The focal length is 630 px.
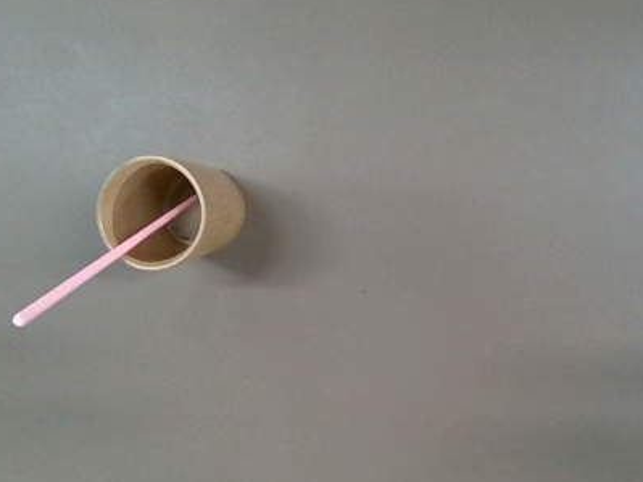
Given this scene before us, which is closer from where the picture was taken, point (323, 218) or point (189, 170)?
point (189, 170)

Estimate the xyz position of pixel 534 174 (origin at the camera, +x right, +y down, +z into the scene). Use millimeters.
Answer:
(191, -59, 554)

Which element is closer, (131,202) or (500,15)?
(131,202)

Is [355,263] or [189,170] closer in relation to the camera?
[189,170]

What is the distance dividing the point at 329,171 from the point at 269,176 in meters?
0.054

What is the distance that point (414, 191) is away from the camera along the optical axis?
56.6 cm

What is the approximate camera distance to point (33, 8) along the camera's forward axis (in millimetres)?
591

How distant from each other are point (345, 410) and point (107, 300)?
24.8 centimetres

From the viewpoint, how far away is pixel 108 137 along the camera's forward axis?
1.942 feet

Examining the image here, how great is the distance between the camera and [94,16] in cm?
58.6

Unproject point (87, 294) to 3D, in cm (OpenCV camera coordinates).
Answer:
(-22.0, 5.1, 60.5)

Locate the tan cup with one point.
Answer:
(168, 211)

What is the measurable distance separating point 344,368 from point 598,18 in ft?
1.264

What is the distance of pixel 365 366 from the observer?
0.582 metres

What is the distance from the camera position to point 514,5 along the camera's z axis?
0.547 m

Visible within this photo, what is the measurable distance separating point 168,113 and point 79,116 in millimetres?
81

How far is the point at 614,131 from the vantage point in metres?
0.545

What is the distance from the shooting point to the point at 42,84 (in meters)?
0.595
